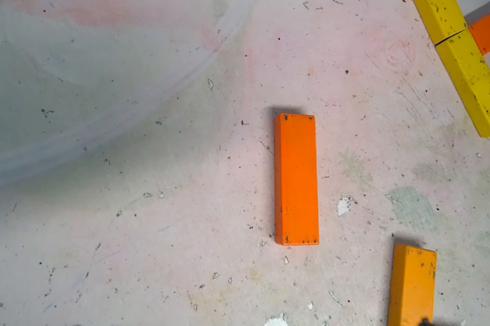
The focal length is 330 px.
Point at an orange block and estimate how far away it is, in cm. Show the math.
Location: (297, 162)
Endpoints: (274, 179), (317, 178)
Apparent size = √((317 − 274)² + (179 − 178)²) = 43 px
Real size ≈ 3.1 cm
Distance from the camera = focal length × real size / apparent size = 330 × 3.1 / 43 = 23.8 cm
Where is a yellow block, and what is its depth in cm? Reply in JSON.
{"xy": [461, 55], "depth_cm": 28.9}
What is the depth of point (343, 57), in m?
0.277
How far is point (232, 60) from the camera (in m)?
0.253
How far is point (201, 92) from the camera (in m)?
0.244
